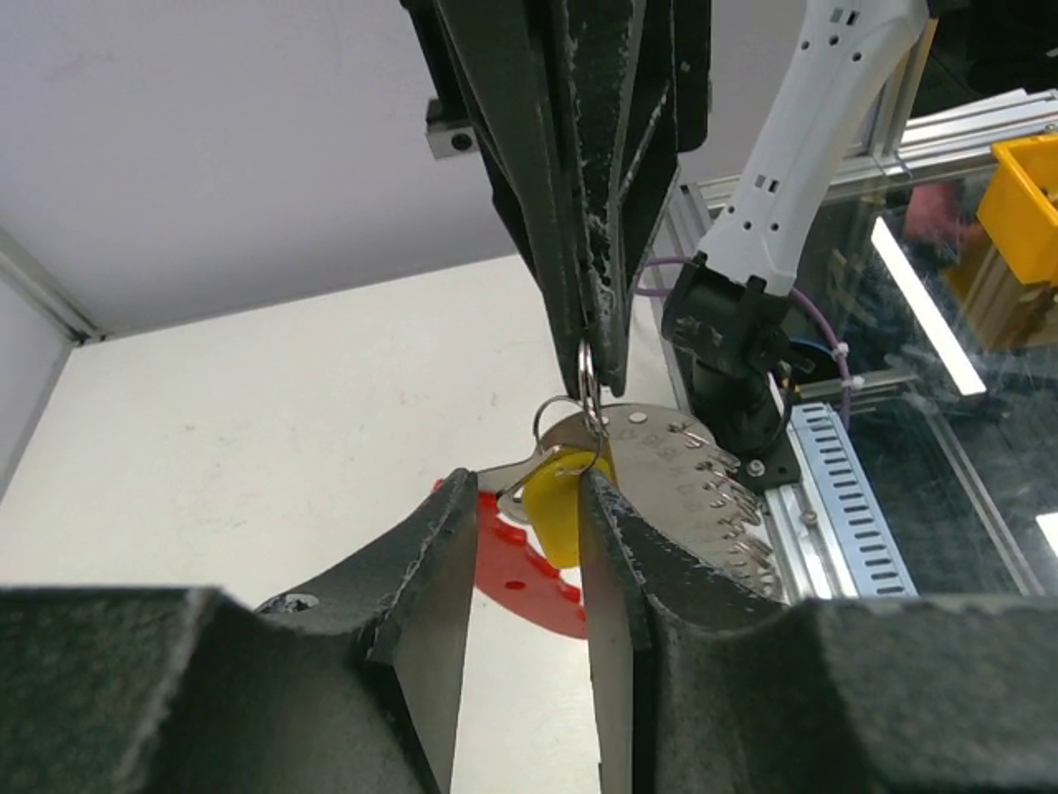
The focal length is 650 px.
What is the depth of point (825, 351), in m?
0.583
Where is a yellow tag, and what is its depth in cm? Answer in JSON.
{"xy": [549, 495], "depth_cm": 15.5}
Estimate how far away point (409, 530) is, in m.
0.103
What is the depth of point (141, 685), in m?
0.032
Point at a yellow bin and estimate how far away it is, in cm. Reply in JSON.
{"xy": [1019, 214], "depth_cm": 56.8}
